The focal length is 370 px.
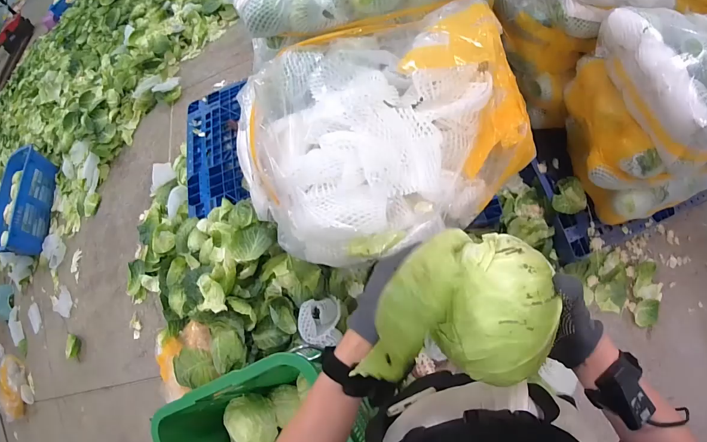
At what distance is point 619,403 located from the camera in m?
0.232

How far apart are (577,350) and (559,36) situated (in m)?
1.000

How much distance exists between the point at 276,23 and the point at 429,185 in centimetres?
59.1

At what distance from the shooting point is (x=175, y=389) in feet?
3.593

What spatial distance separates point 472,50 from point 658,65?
1.578 feet

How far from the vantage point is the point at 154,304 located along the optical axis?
157.8cm

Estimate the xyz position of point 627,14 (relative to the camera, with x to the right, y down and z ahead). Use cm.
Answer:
(66.2, -56.7, 64.0)

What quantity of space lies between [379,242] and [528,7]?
874mm

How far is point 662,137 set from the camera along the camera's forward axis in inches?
26.54

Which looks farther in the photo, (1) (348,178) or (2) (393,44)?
(2) (393,44)

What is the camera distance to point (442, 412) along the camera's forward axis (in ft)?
1.260

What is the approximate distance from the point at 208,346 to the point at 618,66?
1.570 metres

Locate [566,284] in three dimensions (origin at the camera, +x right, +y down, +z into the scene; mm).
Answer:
(176, 52, 265)

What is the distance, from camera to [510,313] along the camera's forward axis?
0.244 m

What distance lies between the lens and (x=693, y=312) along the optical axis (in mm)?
1118

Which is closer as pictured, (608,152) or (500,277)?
(500,277)

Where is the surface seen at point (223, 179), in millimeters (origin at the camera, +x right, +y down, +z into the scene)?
(-564, -180, 1505)

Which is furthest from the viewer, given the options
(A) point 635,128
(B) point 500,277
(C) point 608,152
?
(C) point 608,152

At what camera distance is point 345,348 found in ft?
1.134

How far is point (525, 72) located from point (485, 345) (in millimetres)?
1169

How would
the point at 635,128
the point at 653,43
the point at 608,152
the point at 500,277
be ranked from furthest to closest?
the point at 608,152, the point at 635,128, the point at 653,43, the point at 500,277

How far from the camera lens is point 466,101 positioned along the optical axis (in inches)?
25.47

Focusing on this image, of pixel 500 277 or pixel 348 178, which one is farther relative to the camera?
pixel 348 178
